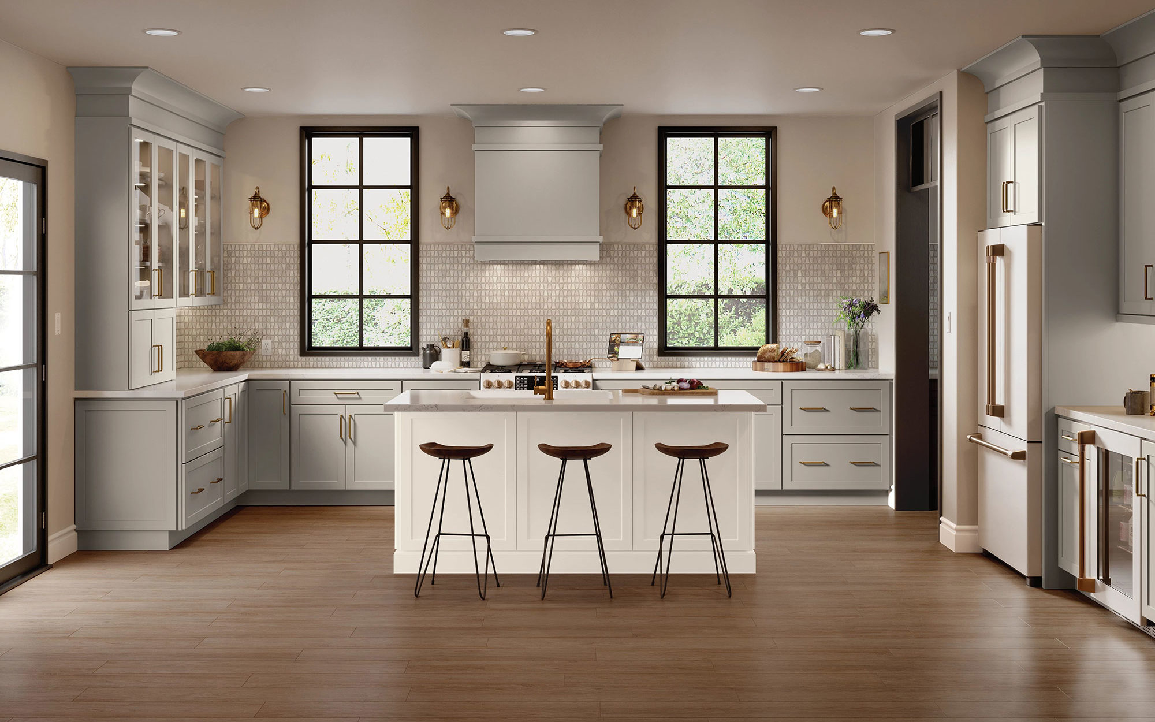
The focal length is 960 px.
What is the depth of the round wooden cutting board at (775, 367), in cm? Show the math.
Endpoints: (752, 366), (806, 366)
Real size ≈ 38.8 cm
Size in pixels = 806 - 752 = 54 px
Depth = focal length * real size / size in pixels = 960 * 38.8 / 54 = 689.8 cm
